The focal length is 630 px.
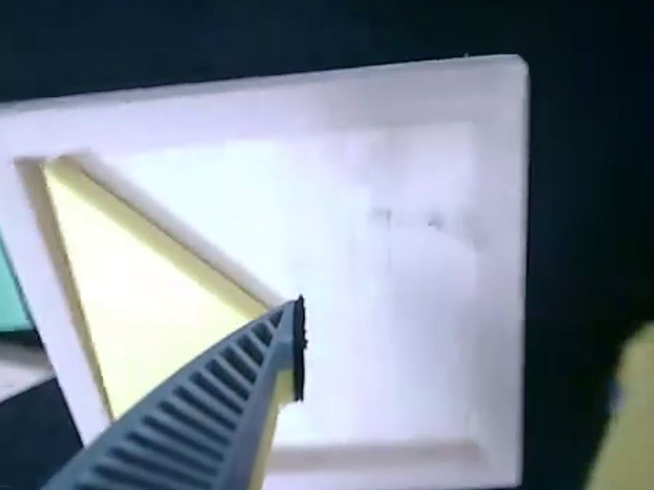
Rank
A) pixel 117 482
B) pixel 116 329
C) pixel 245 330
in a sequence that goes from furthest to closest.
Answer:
pixel 116 329
pixel 245 330
pixel 117 482

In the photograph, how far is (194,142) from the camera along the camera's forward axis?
0.14 metres

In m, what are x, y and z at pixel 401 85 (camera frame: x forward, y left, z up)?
(0.133, -0.016, 0.034)

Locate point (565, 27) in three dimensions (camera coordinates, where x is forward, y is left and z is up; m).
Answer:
(0.127, -0.049, 0.044)

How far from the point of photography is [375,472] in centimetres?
18.7

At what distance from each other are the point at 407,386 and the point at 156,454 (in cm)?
9.7

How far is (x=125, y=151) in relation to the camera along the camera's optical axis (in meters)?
0.14

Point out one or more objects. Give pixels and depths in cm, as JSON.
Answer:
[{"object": "wooden tray", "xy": [252, 92], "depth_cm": 13.3}, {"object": "yellow triangle", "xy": [141, 288], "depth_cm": 15.6}]

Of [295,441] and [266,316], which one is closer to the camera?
[266,316]

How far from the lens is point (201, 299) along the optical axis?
15.8 cm

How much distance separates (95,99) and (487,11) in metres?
0.09

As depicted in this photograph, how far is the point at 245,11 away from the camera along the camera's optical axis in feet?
0.42

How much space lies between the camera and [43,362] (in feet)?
0.57

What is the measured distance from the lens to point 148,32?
0.430ft

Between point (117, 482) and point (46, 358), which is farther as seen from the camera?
point (46, 358)

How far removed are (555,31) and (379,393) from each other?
0.10m

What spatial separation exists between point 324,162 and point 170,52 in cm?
4.0

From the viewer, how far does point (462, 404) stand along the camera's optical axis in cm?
17.6
